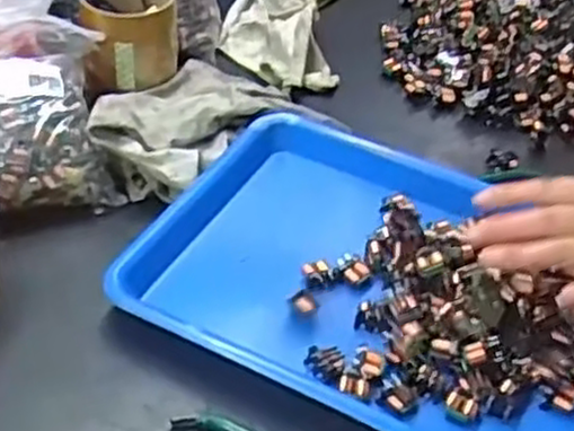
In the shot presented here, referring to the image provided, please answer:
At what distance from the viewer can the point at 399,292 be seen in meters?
0.557

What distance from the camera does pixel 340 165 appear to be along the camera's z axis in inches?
26.71

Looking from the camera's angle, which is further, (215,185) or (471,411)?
(215,185)

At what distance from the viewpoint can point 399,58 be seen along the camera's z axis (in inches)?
31.28

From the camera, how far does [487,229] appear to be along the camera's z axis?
52.6cm

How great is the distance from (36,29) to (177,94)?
0.133m

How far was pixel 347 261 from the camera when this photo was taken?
23.37 inches

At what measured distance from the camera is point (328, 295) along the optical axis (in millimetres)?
578

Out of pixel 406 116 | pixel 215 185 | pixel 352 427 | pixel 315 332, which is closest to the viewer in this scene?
pixel 352 427

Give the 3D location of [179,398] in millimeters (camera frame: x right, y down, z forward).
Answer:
(-66, 113, 513)

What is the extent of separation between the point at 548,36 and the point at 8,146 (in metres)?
0.489

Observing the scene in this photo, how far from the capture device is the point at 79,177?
613 millimetres

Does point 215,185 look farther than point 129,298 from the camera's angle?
Yes

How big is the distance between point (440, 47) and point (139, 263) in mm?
383

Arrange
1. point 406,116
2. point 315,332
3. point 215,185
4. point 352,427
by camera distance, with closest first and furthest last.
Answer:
1. point 352,427
2. point 315,332
3. point 215,185
4. point 406,116

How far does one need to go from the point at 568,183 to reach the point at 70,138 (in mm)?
341

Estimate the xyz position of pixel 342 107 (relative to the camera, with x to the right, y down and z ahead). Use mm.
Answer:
(49, -96, 756)

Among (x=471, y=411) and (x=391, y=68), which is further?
(x=391, y=68)

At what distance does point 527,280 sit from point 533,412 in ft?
0.271

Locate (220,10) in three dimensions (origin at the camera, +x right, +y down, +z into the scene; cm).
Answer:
(-6.5, -19.9, 81.8)

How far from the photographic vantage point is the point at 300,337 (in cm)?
54.7

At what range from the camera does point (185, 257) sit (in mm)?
584

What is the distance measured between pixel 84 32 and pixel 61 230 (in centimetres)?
16.8
